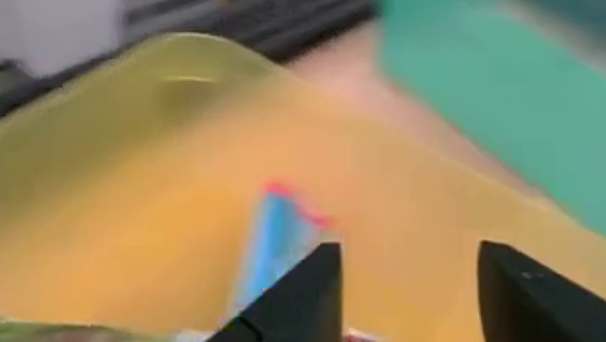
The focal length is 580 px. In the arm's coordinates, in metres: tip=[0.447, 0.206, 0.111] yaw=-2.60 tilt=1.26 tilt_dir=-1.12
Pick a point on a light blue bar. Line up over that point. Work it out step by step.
Light blue bar: at (269, 240)
Where the gripper would land: below the image
Gap right in the image ≈ -0.021 m
Gap up in the image ≈ 0.068 m
Image right, in the arm's axes = (cos(yaw), sin(yaw)) = (cos(-2.60), sin(-2.60)) = (-0.857, -0.516)
Image up, in the arm's axes = (-sin(yaw), cos(yaw)) = (0.516, -0.857)
Move = gap right * image right + gap up * image up = -0.021 * (-0.857, -0.516) + 0.068 * (0.516, -0.857) = (0.053, -0.047) m
Target = tip + move = (0.447, 0.206) + (0.053, -0.047) = (0.500, 0.159) m
Distance to move = sqrt(0.053^2 + (-0.047)^2) = 0.071 m
Lined up to begin with (within 0.02 m)? 0.071 >= 0.02, so no
